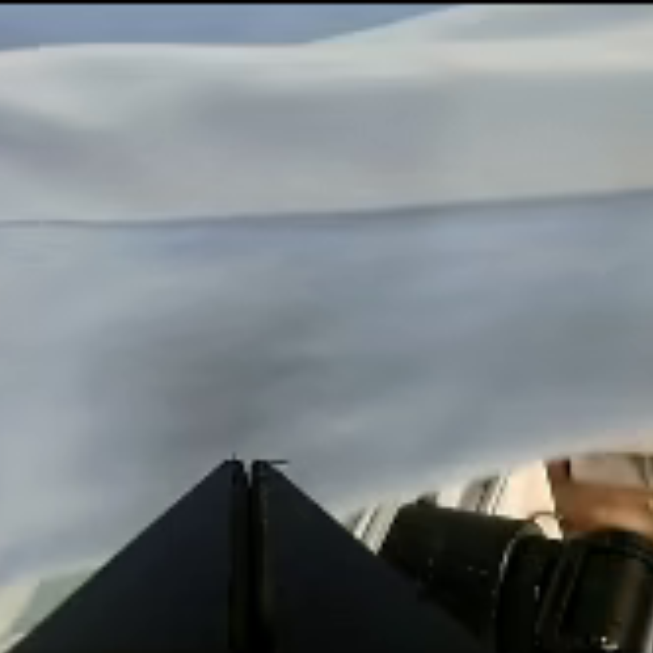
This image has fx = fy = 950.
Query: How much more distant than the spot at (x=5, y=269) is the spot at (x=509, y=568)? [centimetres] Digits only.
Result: 21.5
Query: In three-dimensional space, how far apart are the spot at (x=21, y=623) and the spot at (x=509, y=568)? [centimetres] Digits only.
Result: 27.5
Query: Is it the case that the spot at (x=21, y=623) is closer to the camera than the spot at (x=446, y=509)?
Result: Yes
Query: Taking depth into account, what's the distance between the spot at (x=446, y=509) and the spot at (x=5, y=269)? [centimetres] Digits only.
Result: 34.1
